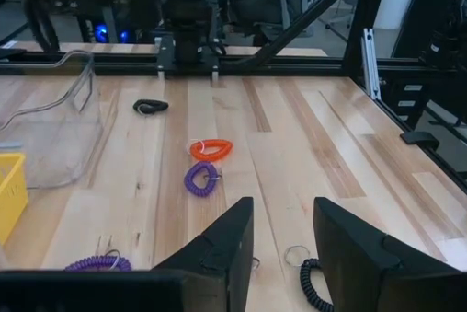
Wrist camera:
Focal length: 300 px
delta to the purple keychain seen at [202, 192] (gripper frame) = left 8 cm, then down 10 cm, then forward 23 cm
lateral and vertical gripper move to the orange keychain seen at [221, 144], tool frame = left 7 cm, then down 7 cm
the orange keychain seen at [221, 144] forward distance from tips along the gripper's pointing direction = 32 cm
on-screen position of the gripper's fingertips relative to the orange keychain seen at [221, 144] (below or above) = below
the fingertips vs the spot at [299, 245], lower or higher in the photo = higher
